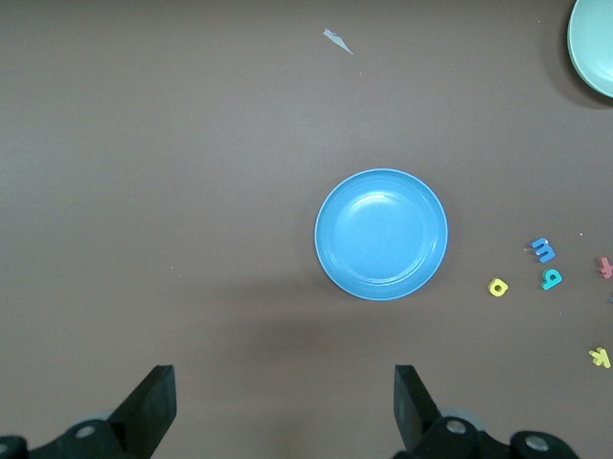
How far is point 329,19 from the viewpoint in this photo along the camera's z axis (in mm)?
543

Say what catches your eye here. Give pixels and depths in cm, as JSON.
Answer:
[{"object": "blue plate", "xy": [381, 234], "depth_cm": 56.7}]

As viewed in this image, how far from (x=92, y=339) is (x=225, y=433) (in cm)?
26.7

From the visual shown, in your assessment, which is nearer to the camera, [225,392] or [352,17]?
[352,17]

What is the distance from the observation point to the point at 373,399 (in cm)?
60.1

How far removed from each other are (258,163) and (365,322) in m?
0.300

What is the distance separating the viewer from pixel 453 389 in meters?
0.597

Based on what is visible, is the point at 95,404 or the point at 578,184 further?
the point at 95,404

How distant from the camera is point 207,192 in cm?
57.2

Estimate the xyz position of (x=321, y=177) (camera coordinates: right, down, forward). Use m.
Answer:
(0.018, -0.086, 0.568)

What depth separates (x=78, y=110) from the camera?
1.843 feet

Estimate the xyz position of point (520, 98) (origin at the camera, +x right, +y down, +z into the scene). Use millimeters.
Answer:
(316, -202, 551)

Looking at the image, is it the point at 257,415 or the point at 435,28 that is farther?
the point at 257,415

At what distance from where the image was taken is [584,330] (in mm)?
585

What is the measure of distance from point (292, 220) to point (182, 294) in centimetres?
21.2

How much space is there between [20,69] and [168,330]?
45.7 centimetres

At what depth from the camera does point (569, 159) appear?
55.9cm

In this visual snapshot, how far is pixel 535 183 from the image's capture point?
0.564m
